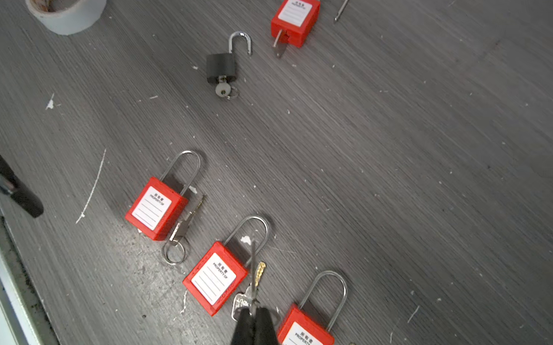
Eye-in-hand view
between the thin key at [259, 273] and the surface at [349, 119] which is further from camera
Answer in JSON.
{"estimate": "surface at [349, 119]"}

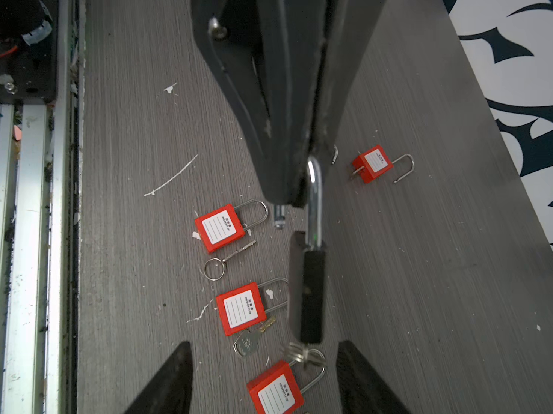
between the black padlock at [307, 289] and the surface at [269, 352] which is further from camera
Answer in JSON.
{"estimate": "surface at [269, 352]"}

